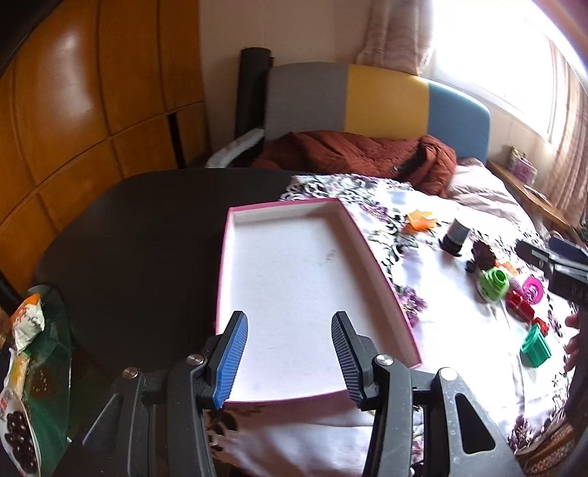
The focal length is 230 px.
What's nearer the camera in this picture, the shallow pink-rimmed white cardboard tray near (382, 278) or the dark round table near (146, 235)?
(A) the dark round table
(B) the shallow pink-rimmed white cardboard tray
B

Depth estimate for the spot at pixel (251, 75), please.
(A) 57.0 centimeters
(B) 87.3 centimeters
B

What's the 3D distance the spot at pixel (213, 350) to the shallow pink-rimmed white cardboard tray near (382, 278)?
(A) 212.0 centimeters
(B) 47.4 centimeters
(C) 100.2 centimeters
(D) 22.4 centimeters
D

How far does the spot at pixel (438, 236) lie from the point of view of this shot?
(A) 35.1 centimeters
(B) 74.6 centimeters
A

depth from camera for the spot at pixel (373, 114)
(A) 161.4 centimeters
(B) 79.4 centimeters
B

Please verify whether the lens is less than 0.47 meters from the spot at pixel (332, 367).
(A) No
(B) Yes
B

